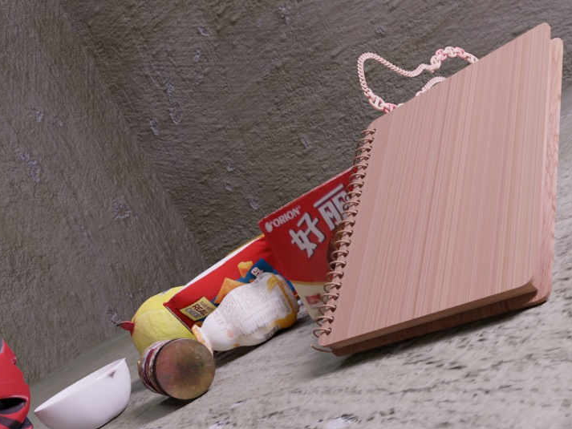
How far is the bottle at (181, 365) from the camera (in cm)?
70.8
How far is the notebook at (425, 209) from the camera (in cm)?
49.3
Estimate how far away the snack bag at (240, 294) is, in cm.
81.1
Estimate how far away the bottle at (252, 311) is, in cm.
75.8
